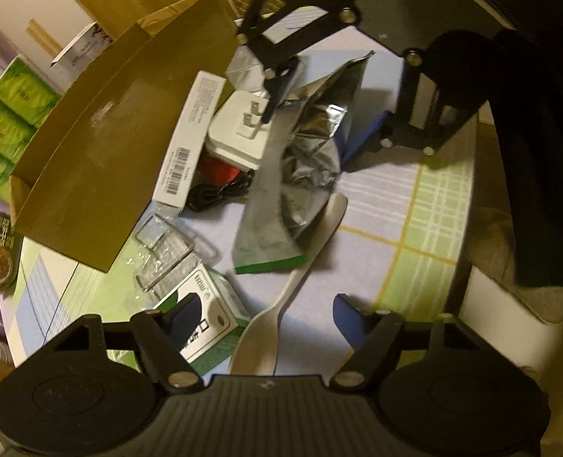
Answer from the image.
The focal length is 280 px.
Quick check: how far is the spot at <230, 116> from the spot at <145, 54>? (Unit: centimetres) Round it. It's about 10cm.
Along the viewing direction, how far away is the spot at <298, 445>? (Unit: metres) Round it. Roughly 0.04m.
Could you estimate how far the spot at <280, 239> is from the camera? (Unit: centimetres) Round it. Somewhere near 17cm.
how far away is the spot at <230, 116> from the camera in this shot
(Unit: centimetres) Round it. I'd say 23cm.
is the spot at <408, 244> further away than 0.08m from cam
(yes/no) Yes.
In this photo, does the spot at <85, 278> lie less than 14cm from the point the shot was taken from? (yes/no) No.
